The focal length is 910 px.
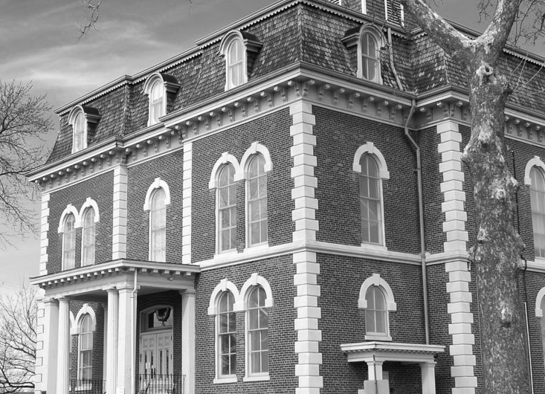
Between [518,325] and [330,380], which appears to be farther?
[330,380]

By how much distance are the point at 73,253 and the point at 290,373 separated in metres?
13.1

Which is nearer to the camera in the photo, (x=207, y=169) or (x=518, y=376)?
(x=518, y=376)

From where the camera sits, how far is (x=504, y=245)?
15.3 meters

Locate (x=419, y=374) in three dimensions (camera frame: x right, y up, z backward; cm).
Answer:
(407, -490, -2538)

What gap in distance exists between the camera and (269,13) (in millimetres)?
26511

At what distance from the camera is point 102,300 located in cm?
3035

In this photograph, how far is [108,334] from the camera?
26.3 metres

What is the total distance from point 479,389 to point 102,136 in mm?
15875

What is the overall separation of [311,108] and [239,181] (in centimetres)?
316

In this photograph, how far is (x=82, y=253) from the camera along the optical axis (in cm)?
3302

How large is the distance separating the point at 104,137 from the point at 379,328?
1289 cm

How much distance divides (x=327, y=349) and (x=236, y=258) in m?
3.89

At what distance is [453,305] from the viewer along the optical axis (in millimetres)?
25342

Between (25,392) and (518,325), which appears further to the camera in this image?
(25,392)

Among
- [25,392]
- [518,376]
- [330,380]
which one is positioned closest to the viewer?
[518,376]

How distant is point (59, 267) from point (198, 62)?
1017 centimetres

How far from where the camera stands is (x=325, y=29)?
1024 inches

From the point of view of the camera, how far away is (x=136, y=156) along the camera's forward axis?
102 ft

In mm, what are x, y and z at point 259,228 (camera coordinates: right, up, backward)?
(-353, -880, -25399)

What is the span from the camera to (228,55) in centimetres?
2725

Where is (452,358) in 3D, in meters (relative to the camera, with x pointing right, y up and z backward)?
(4.90, -4.40, -25.00)

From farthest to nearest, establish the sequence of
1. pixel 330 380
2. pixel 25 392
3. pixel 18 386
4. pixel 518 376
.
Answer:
1. pixel 25 392
2. pixel 18 386
3. pixel 330 380
4. pixel 518 376
